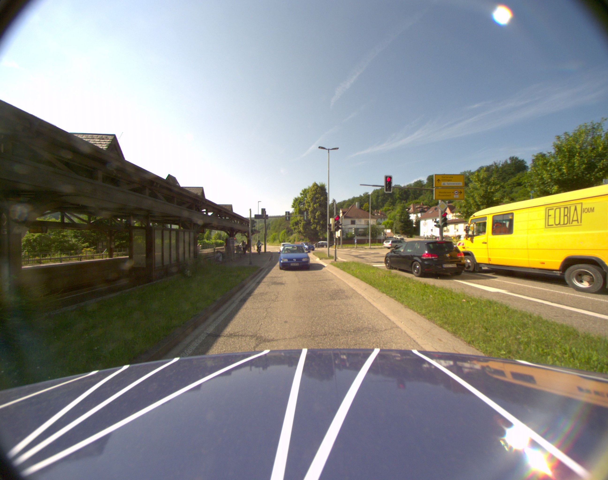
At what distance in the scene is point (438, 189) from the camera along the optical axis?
52.8ft

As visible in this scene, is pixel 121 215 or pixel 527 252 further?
pixel 121 215

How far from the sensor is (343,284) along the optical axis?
26.7ft

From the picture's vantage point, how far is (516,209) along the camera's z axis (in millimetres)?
7301

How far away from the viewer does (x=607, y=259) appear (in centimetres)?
512

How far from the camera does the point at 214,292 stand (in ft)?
22.3

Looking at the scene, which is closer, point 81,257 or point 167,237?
point 167,237

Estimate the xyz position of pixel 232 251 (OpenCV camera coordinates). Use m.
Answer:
(-6.20, 0.79, 18.22)

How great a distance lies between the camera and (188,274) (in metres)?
9.27

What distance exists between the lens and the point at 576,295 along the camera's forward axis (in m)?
5.57

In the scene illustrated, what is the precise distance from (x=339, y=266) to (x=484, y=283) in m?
6.20

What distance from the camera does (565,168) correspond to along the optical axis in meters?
13.7

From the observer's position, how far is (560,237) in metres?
6.03

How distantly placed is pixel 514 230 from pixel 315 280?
7241 millimetres

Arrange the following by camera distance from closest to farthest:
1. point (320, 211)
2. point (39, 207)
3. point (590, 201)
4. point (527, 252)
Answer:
point (39, 207) → point (590, 201) → point (527, 252) → point (320, 211)

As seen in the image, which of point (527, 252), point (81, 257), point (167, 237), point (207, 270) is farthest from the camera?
point (81, 257)

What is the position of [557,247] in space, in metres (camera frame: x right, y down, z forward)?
(7.17, 0.15, 6.07)

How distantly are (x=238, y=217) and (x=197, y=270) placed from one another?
1578cm

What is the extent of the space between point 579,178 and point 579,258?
13.0m

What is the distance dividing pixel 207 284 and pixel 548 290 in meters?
10.9

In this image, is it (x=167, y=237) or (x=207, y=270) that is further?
(x=207, y=270)

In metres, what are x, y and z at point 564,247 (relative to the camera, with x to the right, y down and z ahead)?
(7.19, 0.15, 5.92)

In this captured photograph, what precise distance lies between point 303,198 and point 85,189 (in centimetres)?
5657
